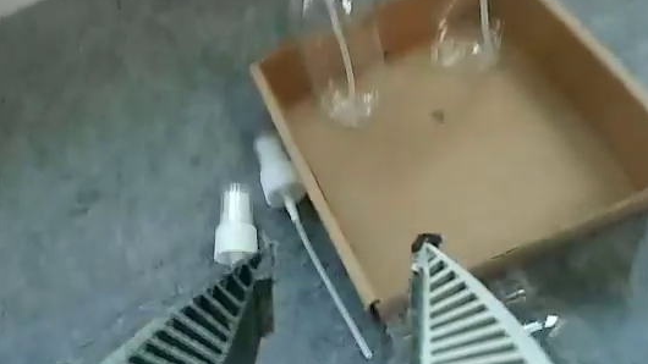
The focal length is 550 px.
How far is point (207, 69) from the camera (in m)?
0.364
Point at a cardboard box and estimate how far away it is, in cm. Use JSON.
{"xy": [509, 161], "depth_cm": 28.4}
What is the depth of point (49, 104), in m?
0.382
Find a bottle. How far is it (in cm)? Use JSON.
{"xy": [333, 18], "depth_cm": 24.9}
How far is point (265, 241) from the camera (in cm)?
29.7
